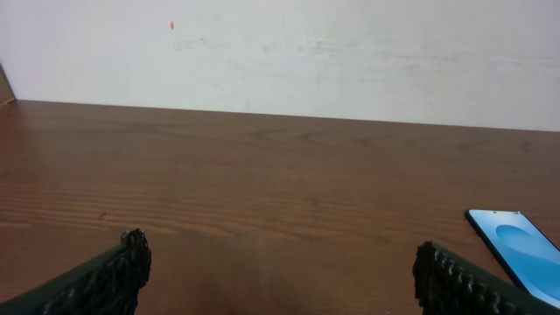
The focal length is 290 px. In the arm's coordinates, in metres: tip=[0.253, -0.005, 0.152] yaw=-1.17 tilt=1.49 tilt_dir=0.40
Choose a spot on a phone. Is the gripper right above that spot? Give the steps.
Phone: pixel (516, 249)
Going straight down, the gripper lands: below the image
Error right in the image ≈ 0.274 m
Error up in the image ≈ 0.155 m
Image right, in the arm's axes = (cos(yaw), sin(yaw)) = (cos(-1.17), sin(-1.17)) = (0.390, -0.921)
Image up, in the arm's axes = (-sin(yaw), cos(yaw)) = (0.921, 0.390)
Move = error right * image right + error up * image up = 0.274 * (0.390, -0.921) + 0.155 * (0.921, 0.390) = (0.250, -0.192) m
Target = tip + move = (0.253, -0.005) + (0.250, -0.192) = (0.503, -0.197) m
Distance to move = sqrt(0.250^2 + (-0.192)^2) = 0.315 m
Lined up (within 0.02 m)? 0.315 >= 0.02, so no
